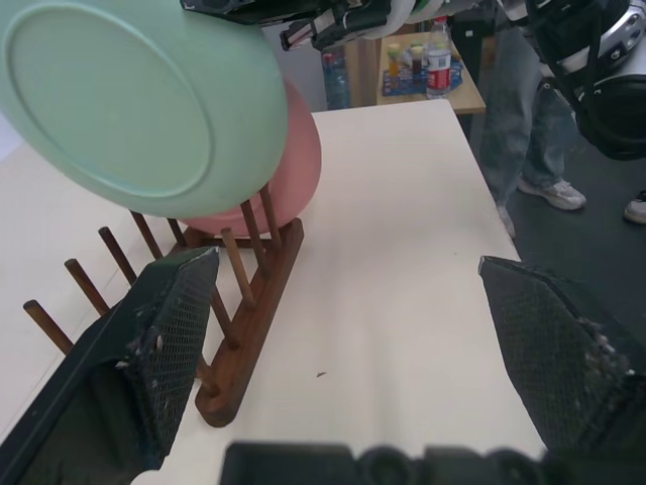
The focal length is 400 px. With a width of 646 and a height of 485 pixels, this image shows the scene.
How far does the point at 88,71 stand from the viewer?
0.181 metres

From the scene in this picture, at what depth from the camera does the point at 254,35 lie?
0.653 feet

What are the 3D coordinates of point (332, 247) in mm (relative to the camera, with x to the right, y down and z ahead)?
(10, 3, 381)

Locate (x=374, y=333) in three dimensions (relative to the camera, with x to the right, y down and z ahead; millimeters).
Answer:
(39, 67, 298)

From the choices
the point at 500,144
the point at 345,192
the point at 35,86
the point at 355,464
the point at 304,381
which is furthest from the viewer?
the point at 500,144

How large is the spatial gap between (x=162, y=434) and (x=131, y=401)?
1.0 centimetres

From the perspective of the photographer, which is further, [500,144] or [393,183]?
[500,144]

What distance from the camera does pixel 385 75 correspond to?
1170 millimetres

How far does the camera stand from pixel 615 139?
0.289 m

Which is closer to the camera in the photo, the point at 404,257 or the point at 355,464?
the point at 355,464

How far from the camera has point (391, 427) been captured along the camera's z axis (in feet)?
0.797

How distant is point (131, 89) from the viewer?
0.185 meters

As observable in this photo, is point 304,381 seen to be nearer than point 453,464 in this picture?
No

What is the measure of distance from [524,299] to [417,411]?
19.0 cm

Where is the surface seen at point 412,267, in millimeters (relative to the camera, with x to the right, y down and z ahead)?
(78, 20, 345)

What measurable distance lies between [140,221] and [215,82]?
169 mm

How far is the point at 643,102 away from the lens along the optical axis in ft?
0.869

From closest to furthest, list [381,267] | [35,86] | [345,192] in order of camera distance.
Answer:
[35,86] → [381,267] → [345,192]

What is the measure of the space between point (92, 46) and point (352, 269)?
24.7 centimetres

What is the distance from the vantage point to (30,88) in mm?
192

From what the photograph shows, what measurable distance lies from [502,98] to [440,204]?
0.834 metres

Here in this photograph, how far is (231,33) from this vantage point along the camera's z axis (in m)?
0.186

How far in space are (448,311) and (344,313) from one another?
3.14 inches
